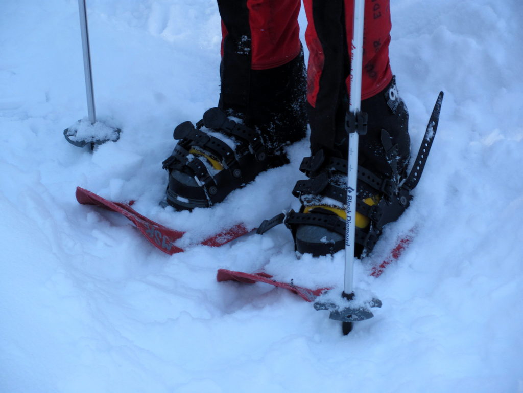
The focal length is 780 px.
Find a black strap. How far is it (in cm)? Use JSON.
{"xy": [425, 146], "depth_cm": 114.0}
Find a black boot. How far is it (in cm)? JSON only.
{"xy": [371, 182], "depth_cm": 107.8}
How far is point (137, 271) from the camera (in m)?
1.089
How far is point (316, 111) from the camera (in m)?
1.068
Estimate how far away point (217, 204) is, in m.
1.187
